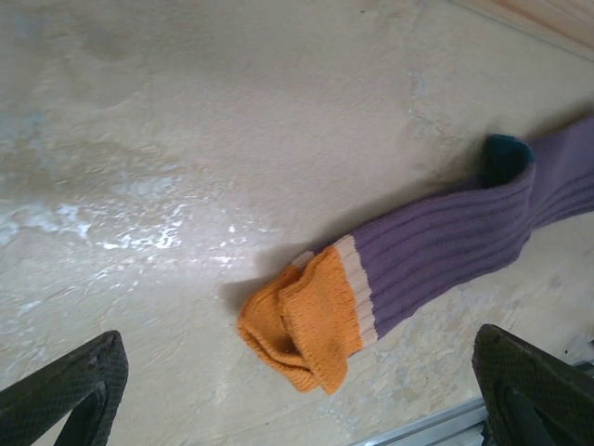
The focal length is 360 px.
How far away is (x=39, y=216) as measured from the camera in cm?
13.0

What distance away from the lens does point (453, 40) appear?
0.608ft

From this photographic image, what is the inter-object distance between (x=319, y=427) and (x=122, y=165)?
22.1 cm

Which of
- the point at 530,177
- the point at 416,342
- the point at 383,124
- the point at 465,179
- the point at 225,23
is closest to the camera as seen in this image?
the point at 225,23

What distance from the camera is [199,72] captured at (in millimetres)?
137

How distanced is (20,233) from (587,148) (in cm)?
33.6

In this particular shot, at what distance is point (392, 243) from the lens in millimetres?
204

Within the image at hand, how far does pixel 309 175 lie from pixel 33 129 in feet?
0.362

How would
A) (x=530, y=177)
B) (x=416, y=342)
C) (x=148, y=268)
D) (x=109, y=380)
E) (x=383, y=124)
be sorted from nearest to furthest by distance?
1. (x=109, y=380)
2. (x=148, y=268)
3. (x=383, y=124)
4. (x=530, y=177)
5. (x=416, y=342)

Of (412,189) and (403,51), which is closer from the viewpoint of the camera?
(403,51)

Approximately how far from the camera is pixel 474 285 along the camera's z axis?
27.9 cm

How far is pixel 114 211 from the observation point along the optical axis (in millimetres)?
142

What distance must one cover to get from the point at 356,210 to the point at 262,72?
8.8cm

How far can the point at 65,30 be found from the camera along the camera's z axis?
11.5cm

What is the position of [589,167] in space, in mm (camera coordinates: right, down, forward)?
(220, -39, 265)

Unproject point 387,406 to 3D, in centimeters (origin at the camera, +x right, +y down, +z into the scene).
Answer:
(7.5, 14.7, 28.5)

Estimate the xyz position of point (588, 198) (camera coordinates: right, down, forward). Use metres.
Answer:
(0.231, -0.017, 0.279)

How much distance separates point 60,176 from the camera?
0.129 m

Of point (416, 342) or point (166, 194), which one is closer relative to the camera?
point (166, 194)

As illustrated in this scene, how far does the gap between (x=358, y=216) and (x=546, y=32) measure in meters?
0.146

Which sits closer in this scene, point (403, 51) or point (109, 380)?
point (109, 380)

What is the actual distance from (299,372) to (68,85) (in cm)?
16.5

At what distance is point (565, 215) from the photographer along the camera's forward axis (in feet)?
0.920
